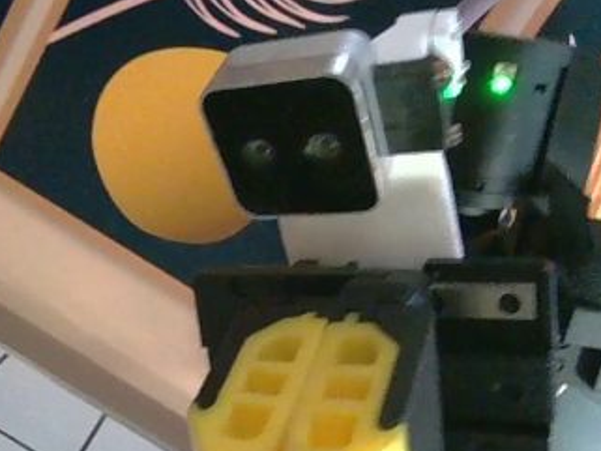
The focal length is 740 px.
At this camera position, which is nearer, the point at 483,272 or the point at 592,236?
the point at 483,272

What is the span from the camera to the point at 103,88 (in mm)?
654

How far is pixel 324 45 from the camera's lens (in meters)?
0.185

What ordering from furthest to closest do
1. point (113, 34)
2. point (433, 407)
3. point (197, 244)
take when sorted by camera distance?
point (197, 244)
point (113, 34)
point (433, 407)

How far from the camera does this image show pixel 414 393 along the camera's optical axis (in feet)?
0.532

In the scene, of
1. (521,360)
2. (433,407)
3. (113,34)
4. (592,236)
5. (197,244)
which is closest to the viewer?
(433,407)

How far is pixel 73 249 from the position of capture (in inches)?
27.18

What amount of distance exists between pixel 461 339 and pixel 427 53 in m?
0.078

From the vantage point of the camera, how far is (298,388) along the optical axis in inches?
6.69

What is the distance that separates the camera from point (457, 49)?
0.207m

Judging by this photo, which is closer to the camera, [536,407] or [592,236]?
[536,407]

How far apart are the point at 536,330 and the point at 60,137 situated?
0.554m

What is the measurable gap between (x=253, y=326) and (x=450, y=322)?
0.056 metres

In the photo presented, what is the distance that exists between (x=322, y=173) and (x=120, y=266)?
0.532 m

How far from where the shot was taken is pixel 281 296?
21.2 cm

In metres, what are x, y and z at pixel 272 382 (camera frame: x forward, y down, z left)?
(0.176, 0.038, 0.007)

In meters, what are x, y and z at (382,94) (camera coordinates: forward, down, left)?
(0.187, -0.032, -0.020)

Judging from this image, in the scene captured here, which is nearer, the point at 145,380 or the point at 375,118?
the point at 375,118

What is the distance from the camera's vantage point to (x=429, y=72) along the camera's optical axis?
0.598ft

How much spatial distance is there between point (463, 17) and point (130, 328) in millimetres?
555

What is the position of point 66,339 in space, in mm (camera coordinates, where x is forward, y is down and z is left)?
(714, 113, 232)

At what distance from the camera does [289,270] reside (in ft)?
0.710

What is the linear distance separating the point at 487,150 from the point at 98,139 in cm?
47.8
